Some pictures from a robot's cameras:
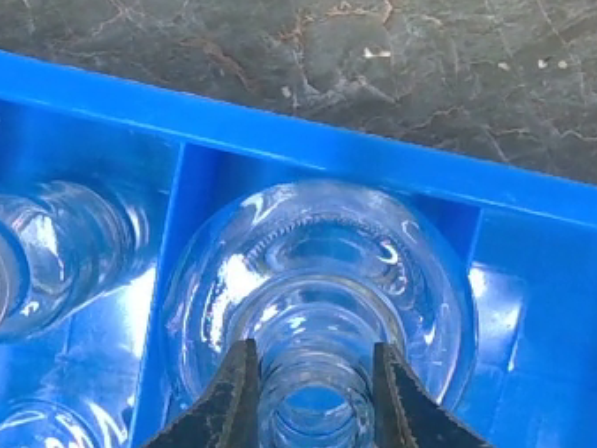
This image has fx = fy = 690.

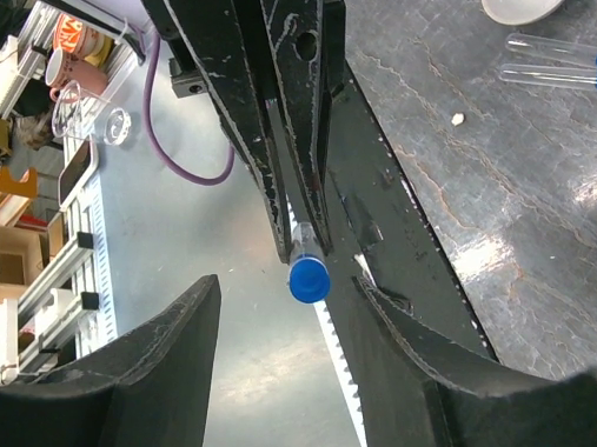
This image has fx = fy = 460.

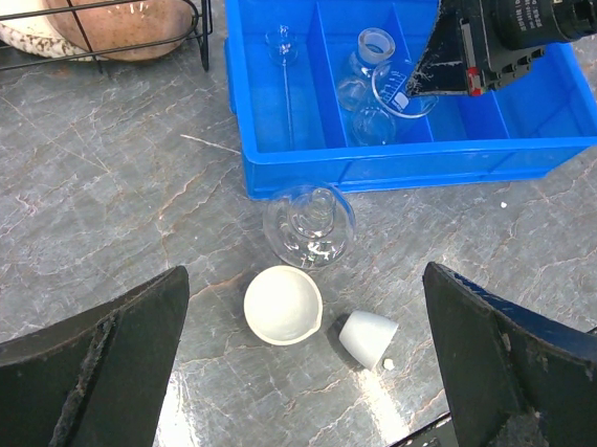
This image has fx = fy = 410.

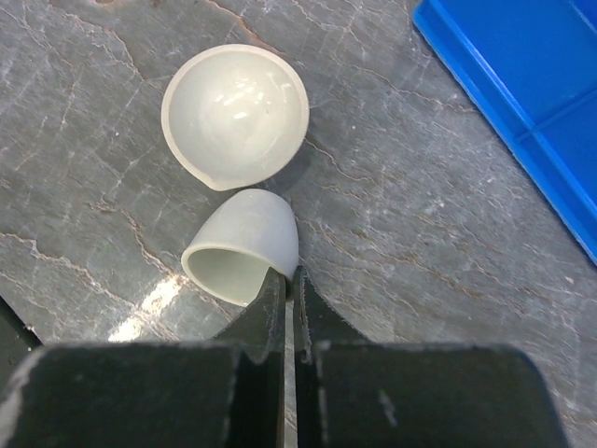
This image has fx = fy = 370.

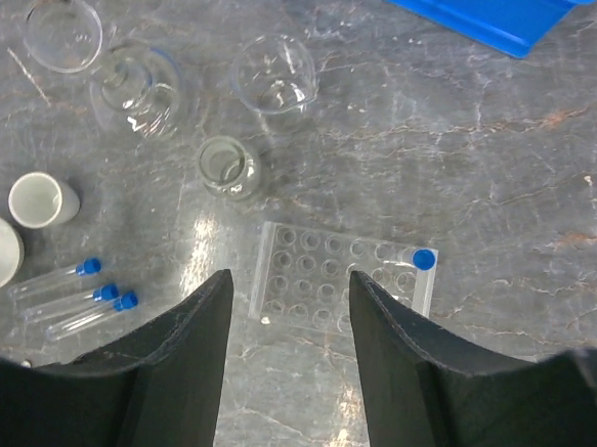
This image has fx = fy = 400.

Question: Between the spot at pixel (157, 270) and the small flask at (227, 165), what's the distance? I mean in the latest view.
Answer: About 13.3 cm.

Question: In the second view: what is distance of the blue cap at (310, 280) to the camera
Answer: Roughly 14.4 cm.

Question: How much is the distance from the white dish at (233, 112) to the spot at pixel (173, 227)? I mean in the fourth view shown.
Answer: About 6.3 cm.

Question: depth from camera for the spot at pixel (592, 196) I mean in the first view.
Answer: The camera is 16.0 cm from the spot at pixel (592, 196).

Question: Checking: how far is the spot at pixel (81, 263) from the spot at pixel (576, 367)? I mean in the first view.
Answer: They're about 17.6 cm apart.

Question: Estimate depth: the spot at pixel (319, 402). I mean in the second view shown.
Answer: The depth is 39.9 cm.

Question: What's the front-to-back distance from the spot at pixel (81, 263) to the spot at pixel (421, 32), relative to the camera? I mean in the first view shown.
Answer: Roughly 3.2 cm.

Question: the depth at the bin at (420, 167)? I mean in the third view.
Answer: It's about 37.5 cm away.

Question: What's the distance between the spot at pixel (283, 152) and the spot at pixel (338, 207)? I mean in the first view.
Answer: I get 1.8 cm.

